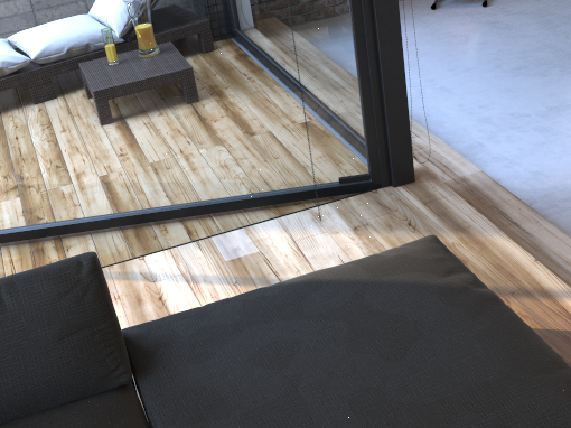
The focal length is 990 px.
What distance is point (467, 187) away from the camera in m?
4.27

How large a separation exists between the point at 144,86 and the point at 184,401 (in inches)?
70.8

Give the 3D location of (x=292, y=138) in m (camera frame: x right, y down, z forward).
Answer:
(0.03, -0.31, 4.08)

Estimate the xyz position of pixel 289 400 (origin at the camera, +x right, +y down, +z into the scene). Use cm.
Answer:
(1, 45, 240)

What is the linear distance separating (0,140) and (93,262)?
1.73 m

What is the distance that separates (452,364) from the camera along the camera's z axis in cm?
242

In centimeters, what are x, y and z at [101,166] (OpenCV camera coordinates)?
(-76, -20, 411)

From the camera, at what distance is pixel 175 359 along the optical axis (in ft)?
8.66

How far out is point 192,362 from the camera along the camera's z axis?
261cm

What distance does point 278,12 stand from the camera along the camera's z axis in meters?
3.84

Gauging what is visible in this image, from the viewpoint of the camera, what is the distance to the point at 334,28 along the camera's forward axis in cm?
387

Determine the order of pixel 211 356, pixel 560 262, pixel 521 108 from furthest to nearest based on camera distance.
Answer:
pixel 521 108
pixel 560 262
pixel 211 356

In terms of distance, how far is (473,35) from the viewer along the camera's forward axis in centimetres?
632

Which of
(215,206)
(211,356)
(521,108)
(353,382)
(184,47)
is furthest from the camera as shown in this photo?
(521,108)

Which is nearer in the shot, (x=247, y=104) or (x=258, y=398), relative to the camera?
(x=258, y=398)

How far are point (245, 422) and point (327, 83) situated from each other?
1.93 m

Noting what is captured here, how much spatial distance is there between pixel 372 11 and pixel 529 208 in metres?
1.02

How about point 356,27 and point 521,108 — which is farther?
point 521,108

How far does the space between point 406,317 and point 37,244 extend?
2122 millimetres

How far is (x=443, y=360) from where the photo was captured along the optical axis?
95.9 inches

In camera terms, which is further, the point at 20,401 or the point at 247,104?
the point at 247,104

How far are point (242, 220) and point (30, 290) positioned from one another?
1.75m

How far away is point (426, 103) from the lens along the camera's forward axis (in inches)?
214
